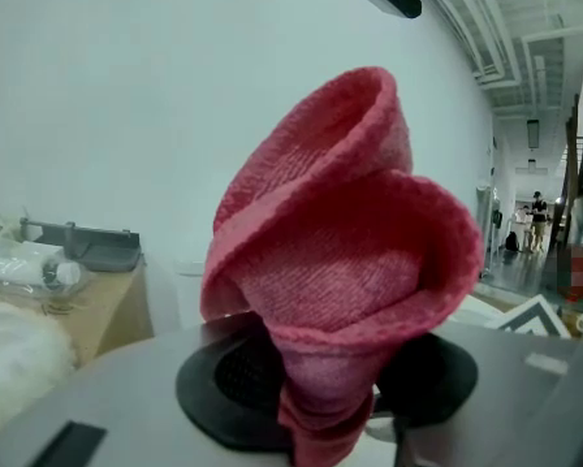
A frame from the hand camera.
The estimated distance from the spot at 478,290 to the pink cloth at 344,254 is 92 inches.
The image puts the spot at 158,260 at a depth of 19 inches.
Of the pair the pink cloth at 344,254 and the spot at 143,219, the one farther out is the spot at 143,219.
